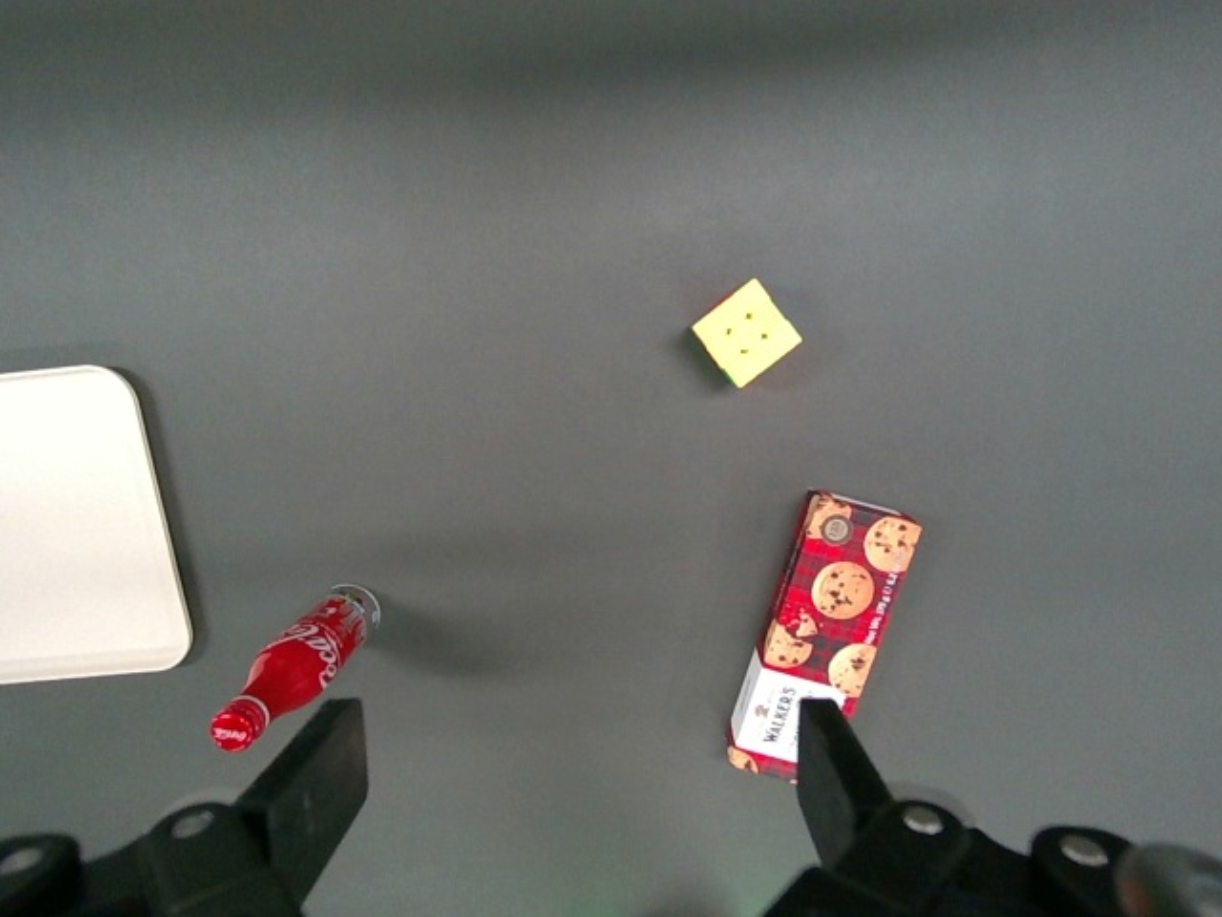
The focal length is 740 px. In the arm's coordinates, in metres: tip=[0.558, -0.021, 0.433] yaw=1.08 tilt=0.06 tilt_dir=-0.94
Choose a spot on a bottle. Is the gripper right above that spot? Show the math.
Bottle: at (298, 663)
Where the gripper would land: (625, 422)
Gap right in the image: about -0.231 m
Gap up in the image: about -0.149 m
Image right, in the arm's axes = (cos(yaw), sin(yaw)) = (cos(1.08), sin(1.08)) = (0.471, 0.882)
Image up, in the arm's axes = (-sin(yaw), cos(yaw)) = (-0.882, 0.471)
Move = gap right * image right + gap up * image up = -0.231 * (0.471, 0.882) + (-0.149) * (-0.882, 0.471) = (0.023, -0.274) m
New position = tip + move = (0.558, -0.021) + (0.023, -0.274) = (0.581, -0.295) m
Length of the move = sqrt(0.023^2 + (-0.274)^2) = 0.275 m
Lined up (within 0.02 m)? 0.275 >= 0.02, so no
